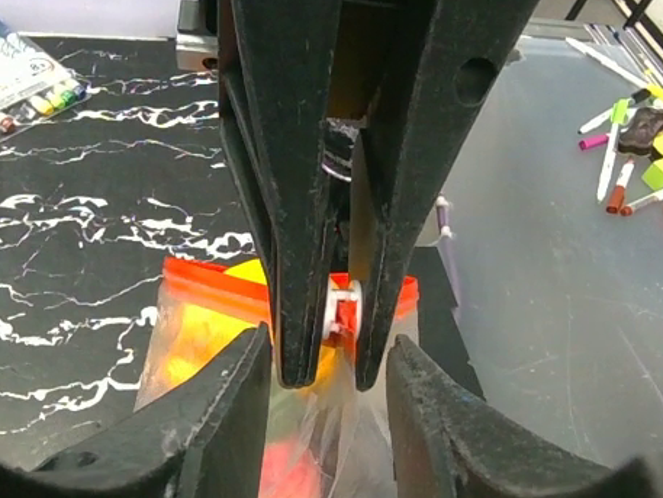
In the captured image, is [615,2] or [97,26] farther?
[615,2]

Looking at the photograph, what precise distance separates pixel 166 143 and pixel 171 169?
32 mm

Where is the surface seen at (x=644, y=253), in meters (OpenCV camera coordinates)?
(0.314, 0.004, 0.624)

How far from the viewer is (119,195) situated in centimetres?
51.8

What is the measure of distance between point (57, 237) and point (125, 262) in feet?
0.182

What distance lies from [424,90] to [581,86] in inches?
29.62

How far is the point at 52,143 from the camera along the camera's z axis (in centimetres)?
53.6

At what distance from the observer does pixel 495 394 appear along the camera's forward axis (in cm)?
48.0

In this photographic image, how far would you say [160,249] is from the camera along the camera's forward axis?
49.3 cm

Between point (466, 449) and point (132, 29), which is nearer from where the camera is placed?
point (466, 449)

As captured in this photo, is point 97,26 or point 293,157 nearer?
point 293,157

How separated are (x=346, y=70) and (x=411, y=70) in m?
0.027

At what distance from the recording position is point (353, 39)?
140mm

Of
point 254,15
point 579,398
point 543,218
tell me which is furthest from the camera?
point 543,218

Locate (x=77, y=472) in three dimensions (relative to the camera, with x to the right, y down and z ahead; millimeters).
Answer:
(-28, 25, 68)

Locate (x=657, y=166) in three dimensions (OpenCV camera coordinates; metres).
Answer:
(0.359, -0.091, 0.687)

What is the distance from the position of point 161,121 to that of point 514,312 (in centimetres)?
36.0

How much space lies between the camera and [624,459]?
1.545ft

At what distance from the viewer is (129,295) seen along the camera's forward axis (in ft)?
1.516

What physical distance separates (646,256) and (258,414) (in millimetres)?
589

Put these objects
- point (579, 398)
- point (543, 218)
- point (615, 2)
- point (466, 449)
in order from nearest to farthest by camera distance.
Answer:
point (466, 449), point (579, 398), point (543, 218), point (615, 2)

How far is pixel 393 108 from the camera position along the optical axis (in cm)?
13.4

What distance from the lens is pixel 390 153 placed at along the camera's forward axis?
0.440ft
